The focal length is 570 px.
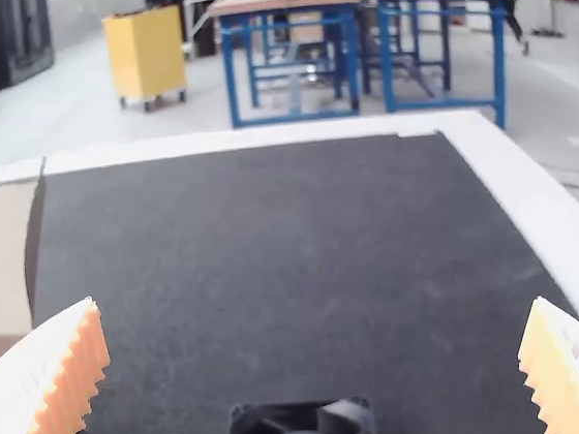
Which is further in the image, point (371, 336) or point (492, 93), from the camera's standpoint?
point (492, 93)

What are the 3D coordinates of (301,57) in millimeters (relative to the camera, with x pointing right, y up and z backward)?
(83, 1189, -4101)

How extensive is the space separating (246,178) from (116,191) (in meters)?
0.208

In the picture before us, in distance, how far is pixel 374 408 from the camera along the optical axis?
37.8cm

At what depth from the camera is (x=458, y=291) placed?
0.501 meters

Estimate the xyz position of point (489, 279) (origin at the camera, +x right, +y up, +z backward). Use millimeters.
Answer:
(190, -59, -512)

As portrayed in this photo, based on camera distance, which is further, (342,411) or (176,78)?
(176,78)

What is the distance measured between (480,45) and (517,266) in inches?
203.73

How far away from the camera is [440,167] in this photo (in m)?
0.789

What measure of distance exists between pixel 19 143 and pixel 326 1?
8.021 ft

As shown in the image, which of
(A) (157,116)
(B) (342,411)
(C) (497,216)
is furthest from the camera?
(A) (157,116)

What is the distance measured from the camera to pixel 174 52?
378.3cm

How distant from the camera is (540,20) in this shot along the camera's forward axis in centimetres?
579.4

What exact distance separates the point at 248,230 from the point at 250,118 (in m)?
2.795

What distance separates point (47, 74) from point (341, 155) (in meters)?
5.790

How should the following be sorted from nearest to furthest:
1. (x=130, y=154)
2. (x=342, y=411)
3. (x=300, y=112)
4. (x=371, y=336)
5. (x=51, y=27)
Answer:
(x=342, y=411)
(x=371, y=336)
(x=130, y=154)
(x=300, y=112)
(x=51, y=27)

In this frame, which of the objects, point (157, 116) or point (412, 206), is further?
point (157, 116)

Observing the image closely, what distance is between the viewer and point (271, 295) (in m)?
0.534

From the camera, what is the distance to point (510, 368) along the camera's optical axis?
1.289ft

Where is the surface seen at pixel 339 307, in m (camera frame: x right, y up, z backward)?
(0.045, -0.081, -0.504)

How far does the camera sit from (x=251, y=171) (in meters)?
0.859

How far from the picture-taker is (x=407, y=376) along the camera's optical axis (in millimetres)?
406

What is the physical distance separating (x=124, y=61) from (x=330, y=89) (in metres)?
1.455
